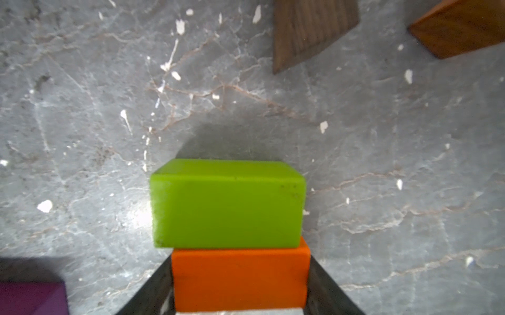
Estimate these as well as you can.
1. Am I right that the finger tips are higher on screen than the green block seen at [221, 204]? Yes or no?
no
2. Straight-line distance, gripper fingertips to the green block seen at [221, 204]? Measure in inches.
about 1.8 inches
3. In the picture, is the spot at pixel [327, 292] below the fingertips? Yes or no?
yes
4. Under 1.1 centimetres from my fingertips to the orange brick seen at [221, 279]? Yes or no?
no
